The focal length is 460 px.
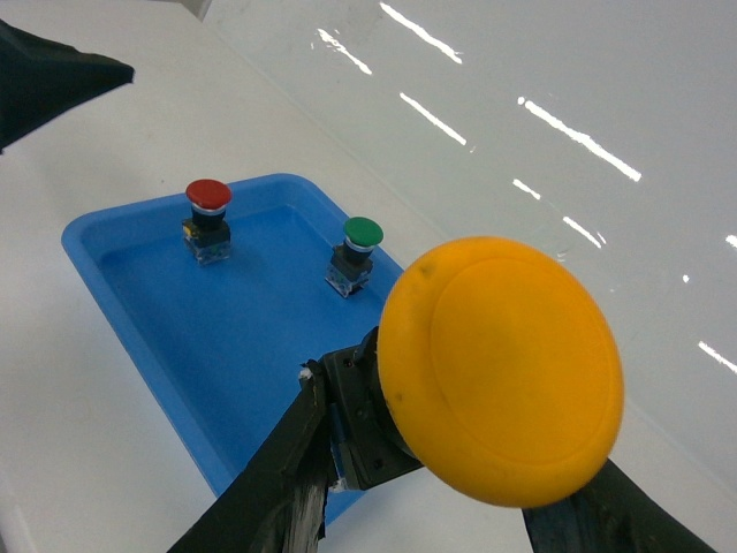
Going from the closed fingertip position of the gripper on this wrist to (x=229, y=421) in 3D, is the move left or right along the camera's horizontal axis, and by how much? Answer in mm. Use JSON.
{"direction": "left", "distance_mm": 116}

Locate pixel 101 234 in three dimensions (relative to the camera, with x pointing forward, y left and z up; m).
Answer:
(0.398, 0.239, 0.045)

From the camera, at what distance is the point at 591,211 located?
0.522m

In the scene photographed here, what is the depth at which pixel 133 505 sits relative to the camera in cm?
28.4

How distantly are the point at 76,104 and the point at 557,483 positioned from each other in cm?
29.1

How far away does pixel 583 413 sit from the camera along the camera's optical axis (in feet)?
0.220

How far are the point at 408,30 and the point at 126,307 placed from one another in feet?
1.689

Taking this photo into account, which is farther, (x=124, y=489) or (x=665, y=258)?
(x=665, y=258)

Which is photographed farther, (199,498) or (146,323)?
(146,323)

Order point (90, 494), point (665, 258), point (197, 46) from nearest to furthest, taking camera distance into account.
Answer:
point (90, 494)
point (665, 258)
point (197, 46)

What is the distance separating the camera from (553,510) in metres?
0.072

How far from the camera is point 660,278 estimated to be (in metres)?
0.490

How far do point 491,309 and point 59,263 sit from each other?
43.4 cm

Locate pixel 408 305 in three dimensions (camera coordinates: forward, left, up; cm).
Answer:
(6.5, -0.5, -0.3)

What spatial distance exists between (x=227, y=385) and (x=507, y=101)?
46.1cm

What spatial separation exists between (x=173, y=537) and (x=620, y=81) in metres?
0.584

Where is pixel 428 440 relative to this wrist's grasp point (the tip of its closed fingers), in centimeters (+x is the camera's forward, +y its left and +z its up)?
(-3.7, 0.2, 0.1)

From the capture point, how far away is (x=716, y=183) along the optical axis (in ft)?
1.499

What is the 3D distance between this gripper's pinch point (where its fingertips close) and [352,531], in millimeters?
260

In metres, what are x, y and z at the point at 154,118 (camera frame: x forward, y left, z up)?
(0.588, 0.284, 0.217)

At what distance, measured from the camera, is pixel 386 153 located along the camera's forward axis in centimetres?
66.0

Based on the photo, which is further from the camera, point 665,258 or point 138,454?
point 665,258

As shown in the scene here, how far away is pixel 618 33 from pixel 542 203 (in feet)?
0.632

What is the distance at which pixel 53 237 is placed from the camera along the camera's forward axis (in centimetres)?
40.7

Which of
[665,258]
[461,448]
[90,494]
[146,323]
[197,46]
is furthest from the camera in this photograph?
[197,46]

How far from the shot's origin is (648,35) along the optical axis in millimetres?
475

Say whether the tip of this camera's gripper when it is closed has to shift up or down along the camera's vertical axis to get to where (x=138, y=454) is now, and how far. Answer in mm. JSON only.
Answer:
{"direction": "down", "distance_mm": 90}
